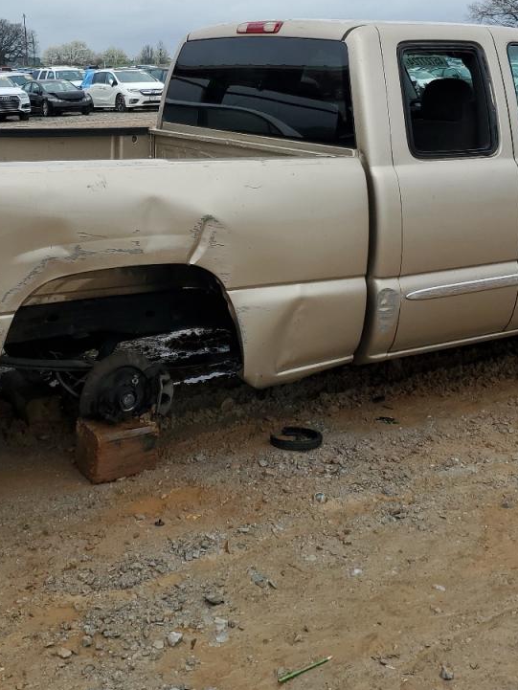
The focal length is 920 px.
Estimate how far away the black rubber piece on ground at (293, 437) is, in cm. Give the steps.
Edge pixels: (269, 436), (322, 440)
True size ≈ 24.6 cm
Size in pixels = √((322 - 269)² + (440 - 436)²) = 53 px
Distance from the camera = focal length × true size / size in pixels = 920 × 24.6 / 53 = 427.0 cm
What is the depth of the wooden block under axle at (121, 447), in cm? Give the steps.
Edge pixels: (74, 451), (157, 451)
True size ≈ 34.5 cm
Size in pixels = 157 - 74 = 83 px
Distance from the camera = focal length × true size / size in pixels = 920 × 34.5 / 83 = 382.4 cm
